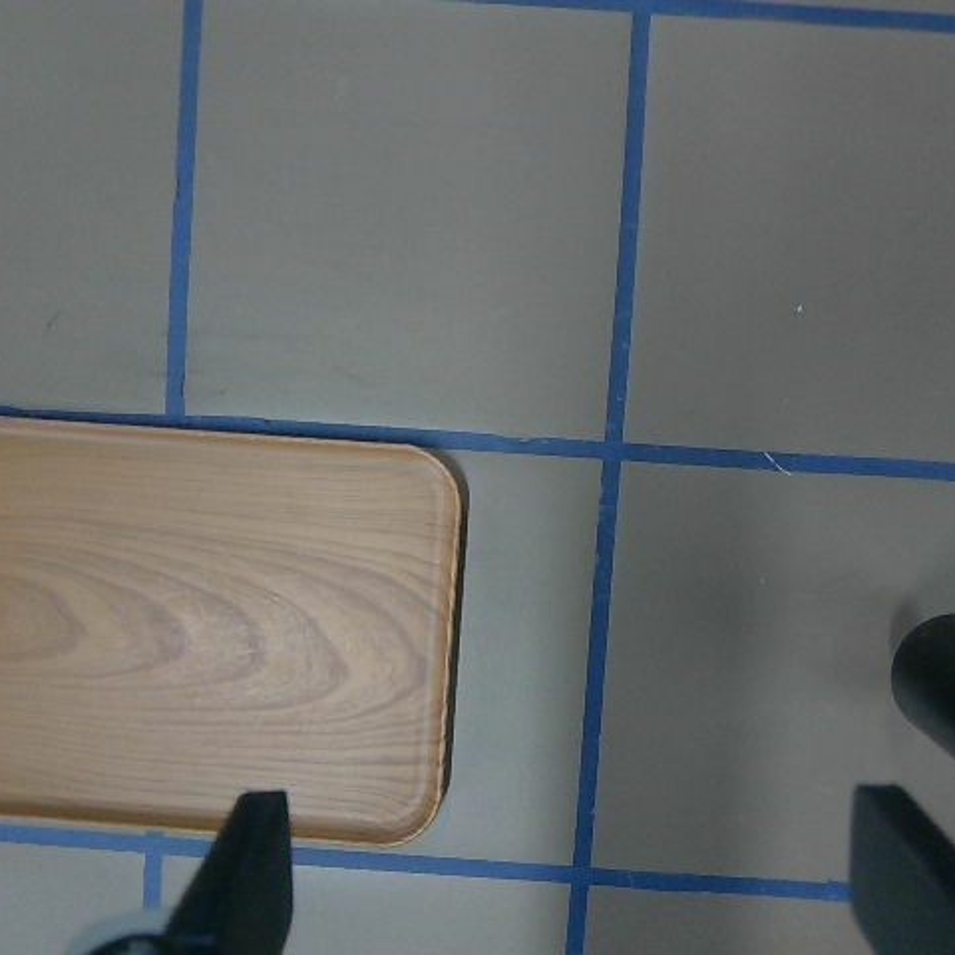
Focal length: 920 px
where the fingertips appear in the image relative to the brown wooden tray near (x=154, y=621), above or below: below
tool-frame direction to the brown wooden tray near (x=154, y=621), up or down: down
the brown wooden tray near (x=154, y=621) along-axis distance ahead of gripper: 13.8 inches
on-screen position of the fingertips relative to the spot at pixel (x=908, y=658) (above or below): below
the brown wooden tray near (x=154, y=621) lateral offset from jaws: 8.1 inches to the left
